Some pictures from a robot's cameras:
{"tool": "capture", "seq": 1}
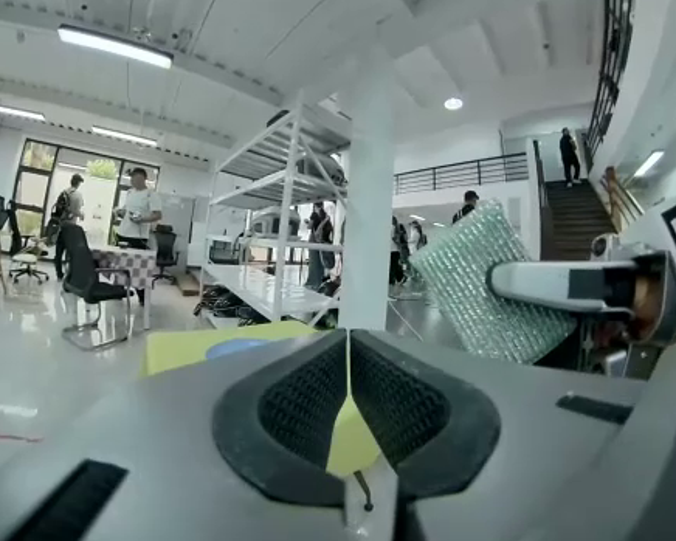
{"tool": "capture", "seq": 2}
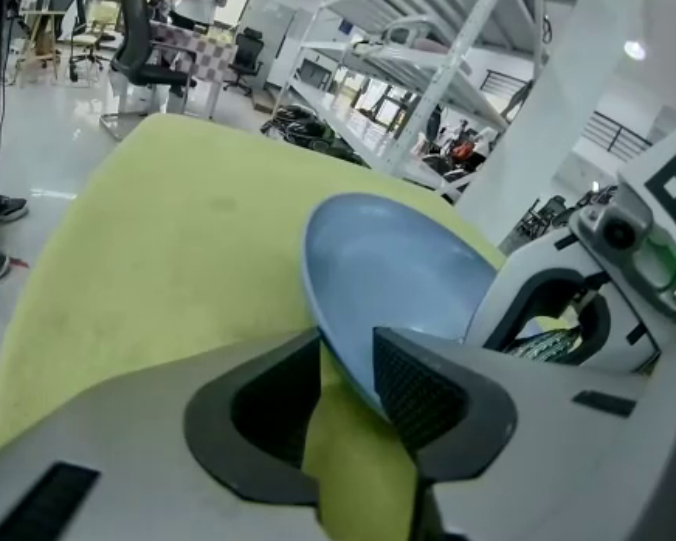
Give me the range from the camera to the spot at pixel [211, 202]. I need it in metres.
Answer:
0.18 m
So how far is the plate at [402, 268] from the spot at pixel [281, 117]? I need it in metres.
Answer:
2.32 m
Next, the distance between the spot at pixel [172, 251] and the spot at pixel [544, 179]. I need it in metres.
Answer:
1.28 m
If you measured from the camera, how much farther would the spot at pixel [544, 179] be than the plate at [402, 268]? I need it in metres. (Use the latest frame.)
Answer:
0.55 m
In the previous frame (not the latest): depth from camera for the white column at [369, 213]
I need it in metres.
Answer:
1.51 m
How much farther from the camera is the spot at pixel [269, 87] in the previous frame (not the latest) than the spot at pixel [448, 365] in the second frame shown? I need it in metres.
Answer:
2.25 m
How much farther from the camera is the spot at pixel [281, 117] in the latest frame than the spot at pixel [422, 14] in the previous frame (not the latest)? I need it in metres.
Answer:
0.87 m
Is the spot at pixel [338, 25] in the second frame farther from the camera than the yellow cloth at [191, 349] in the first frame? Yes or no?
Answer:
Yes
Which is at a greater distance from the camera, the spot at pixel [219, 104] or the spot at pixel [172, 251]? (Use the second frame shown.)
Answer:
The spot at pixel [219, 104]
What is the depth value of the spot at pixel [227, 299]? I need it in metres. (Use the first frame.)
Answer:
2.51 m
